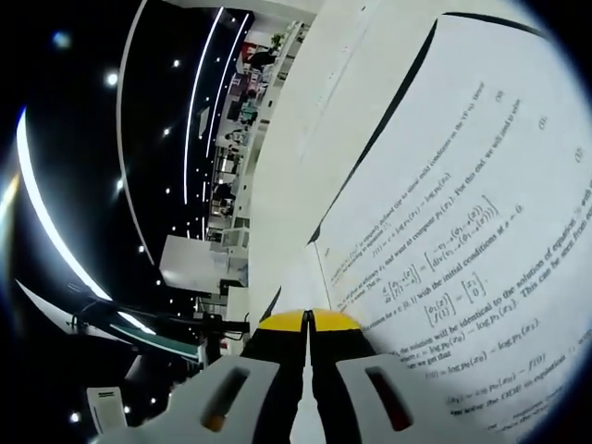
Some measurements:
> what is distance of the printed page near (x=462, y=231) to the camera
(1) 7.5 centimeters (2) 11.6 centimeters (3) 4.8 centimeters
(3)
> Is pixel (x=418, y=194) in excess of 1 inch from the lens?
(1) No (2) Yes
(2)
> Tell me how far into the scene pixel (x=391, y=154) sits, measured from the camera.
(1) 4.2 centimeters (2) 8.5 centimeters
(2)
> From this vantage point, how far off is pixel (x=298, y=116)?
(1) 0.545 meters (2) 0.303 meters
(2)
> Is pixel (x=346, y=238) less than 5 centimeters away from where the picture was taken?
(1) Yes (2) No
(2)
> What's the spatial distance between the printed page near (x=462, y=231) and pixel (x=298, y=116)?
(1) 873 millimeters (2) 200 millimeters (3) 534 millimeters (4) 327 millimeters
(4)
